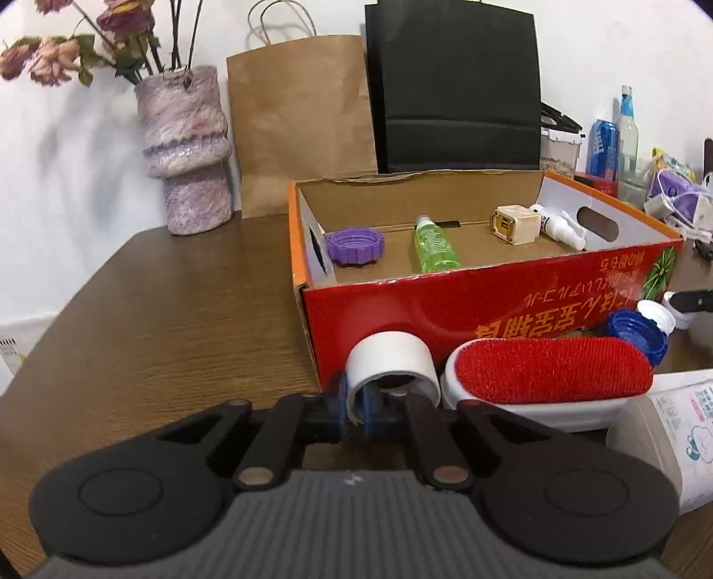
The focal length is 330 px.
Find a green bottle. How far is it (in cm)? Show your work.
Location: (435, 245)
Edges: (415, 249), (448, 239)
Size in pixels = √((448 − 415)² + (249 − 239)²) = 34 px
Physical size ≈ 3.0 cm
Distance = focal length × physical size ÷ size in pixels = 330 × 3.0 ÷ 34 = 29.1 cm
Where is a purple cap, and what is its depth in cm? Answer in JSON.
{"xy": [354, 247], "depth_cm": 29.1}
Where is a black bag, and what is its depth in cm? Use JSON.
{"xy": [455, 85], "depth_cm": 37.8}
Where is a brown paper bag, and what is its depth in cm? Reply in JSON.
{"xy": [303, 120], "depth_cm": 41.9}
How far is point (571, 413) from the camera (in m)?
0.125
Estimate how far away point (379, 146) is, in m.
0.435
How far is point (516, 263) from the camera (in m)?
0.154
